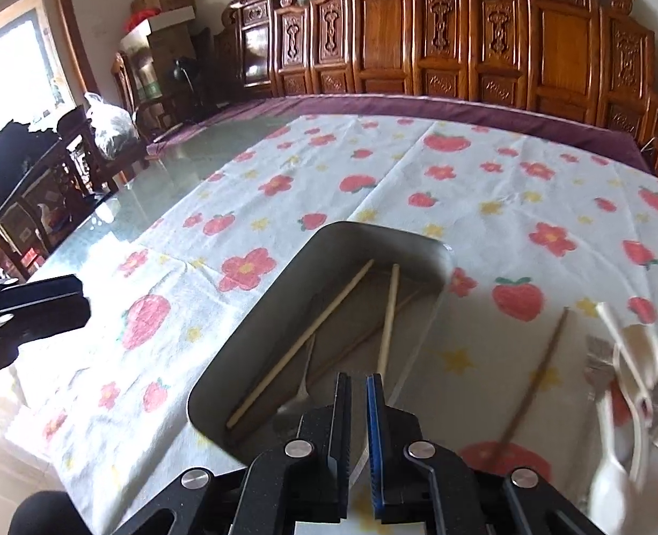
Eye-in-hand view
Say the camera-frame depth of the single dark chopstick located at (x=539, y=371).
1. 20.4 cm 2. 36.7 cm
1
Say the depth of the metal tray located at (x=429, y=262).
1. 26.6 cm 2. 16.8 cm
1
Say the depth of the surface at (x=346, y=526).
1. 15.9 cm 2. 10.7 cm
1
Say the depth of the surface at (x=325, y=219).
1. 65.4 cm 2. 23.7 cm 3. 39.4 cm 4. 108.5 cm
3
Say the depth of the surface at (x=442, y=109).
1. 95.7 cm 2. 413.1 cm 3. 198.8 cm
1
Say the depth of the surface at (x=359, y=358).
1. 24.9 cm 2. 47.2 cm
1
